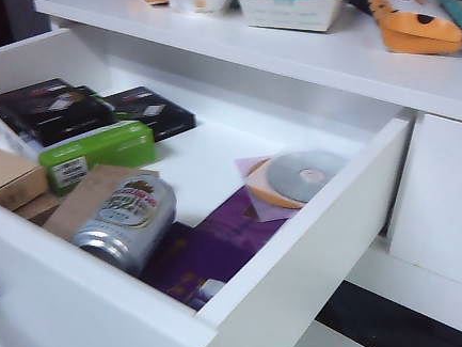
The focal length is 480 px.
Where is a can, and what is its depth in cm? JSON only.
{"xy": [123, 234], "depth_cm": 42.6}
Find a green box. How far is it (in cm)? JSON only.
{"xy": [123, 143], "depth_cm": 61.1}
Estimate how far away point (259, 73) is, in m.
0.637
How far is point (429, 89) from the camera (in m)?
0.483
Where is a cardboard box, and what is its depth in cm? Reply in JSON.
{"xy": [9, 179], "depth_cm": 50.4}
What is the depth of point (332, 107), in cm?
59.8
